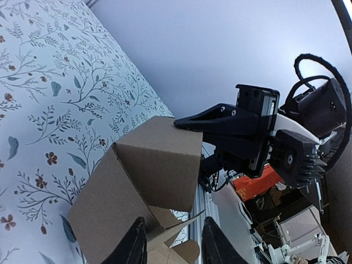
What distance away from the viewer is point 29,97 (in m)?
0.190

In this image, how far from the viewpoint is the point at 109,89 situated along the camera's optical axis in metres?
0.401

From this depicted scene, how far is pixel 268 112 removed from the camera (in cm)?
17.1

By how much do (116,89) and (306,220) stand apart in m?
4.117

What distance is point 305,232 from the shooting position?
2.685 m

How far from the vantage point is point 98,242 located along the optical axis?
0.122 metres

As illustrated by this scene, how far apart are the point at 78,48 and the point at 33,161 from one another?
1.000 feet

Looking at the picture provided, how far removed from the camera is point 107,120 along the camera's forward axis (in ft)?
1.082

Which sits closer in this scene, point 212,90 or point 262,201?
point 212,90

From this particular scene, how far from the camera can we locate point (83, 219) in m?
0.137

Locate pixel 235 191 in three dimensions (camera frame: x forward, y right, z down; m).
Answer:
(0.974, 0.340, 0.347)

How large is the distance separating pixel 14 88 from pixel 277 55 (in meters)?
0.833

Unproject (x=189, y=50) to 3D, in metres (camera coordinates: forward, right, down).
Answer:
(0.680, 0.058, -0.305)

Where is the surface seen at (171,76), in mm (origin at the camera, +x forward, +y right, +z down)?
(723, -12, -210)

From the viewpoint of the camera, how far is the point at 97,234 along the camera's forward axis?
12.4cm

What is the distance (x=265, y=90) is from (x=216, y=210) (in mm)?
472

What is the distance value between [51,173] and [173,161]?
0.152 m

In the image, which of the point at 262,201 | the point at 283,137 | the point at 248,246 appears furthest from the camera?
the point at 262,201

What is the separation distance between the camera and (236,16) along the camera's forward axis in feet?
2.005

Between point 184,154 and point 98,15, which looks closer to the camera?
point 184,154

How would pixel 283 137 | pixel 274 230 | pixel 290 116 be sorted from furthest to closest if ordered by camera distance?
1. pixel 274 230
2. pixel 290 116
3. pixel 283 137

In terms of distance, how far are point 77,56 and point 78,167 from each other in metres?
0.257
